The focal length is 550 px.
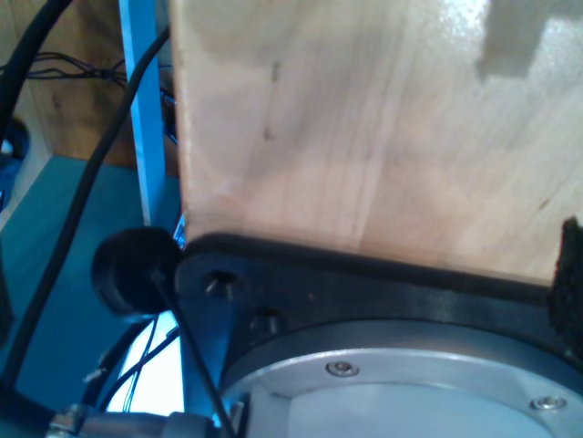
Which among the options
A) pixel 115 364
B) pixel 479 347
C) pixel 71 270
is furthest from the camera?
pixel 71 270

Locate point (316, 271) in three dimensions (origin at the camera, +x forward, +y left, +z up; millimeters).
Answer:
(132, -7, -12)

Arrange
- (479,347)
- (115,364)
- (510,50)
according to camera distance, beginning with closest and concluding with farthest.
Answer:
(510,50)
(479,347)
(115,364)

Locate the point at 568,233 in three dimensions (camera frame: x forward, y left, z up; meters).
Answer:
(0.124, -0.062, -0.002)

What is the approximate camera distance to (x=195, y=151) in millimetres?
118

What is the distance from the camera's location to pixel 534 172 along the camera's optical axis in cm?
11.1

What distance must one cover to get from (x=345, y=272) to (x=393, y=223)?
0.017 meters

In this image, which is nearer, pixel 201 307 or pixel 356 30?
pixel 356 30

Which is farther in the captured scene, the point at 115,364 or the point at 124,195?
the point at 124,195

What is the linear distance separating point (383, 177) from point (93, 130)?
1035mm

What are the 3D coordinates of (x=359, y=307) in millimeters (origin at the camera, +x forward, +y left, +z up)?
(139, -18, -21)

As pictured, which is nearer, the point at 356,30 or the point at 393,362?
the point at 356,30

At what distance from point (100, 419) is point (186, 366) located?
28 millimetres

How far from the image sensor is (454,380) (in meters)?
0.141

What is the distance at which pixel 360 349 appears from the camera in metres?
0.136

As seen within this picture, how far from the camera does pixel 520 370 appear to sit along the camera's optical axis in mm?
134

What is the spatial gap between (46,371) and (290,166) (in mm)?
953

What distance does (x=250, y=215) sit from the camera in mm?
130

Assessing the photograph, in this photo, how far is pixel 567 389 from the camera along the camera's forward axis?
13.8 cm

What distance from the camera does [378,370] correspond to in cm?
14.2

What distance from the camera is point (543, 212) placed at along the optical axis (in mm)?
119

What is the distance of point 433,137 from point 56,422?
12.4 centimetres

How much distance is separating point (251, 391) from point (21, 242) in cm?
103.8
